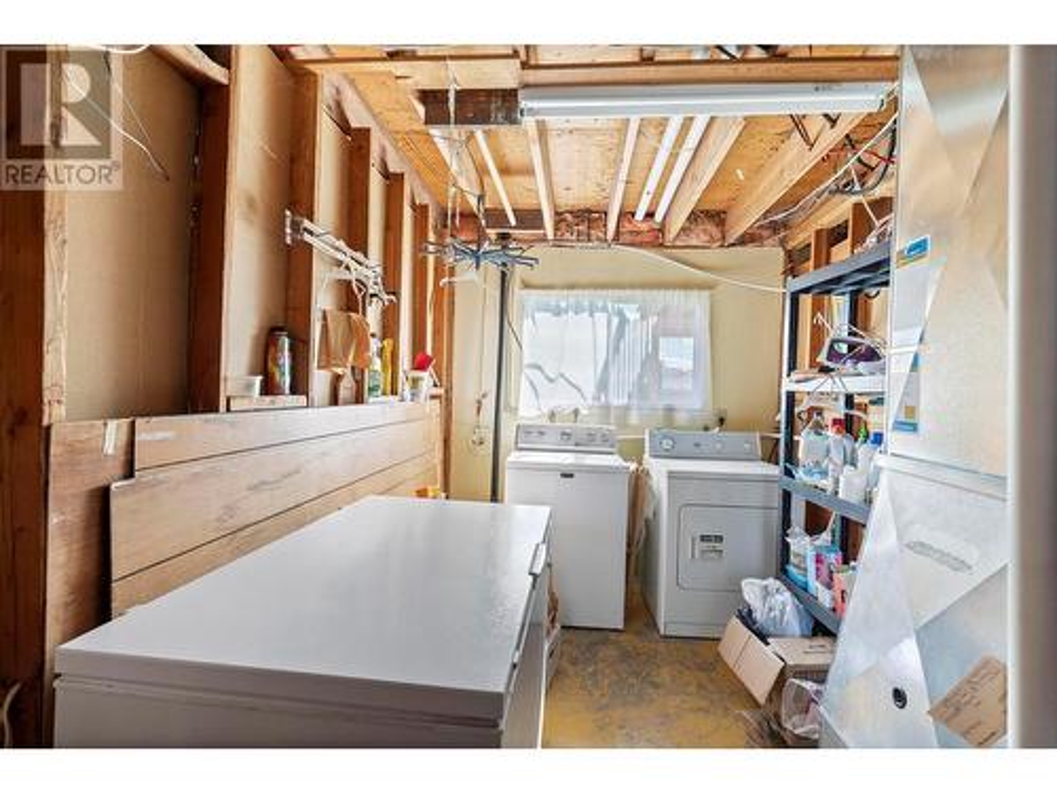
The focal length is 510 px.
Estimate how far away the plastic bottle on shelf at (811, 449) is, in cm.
233.0
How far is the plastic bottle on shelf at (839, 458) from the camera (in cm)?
209.7
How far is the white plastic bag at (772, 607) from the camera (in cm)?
229.1
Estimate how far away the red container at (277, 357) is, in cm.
172.5
